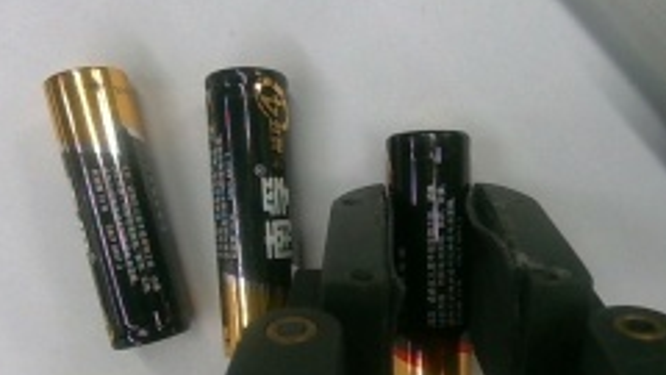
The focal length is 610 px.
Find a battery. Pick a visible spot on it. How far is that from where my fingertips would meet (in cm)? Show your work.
Where the fingertips would meet: at (432, 284), depth ≈ 11.2 cm
Battery: at (90, 90), depth ≈ 10.3 cm
Forward = object depth - fingertip depth = 10.3 - 11.2 = -0.9 cm
Right of the fingertips ≈ -6.0 cm
Down from the fingertips ≈ -3.4 cm
Straight-line distance = √(forward² + right² + down²) = √((-0.9)² + (-6.0)² + (-3.4)²) = 7.0 cm
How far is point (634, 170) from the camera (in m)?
0.106
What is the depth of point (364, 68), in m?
0.110
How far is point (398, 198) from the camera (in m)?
0.093
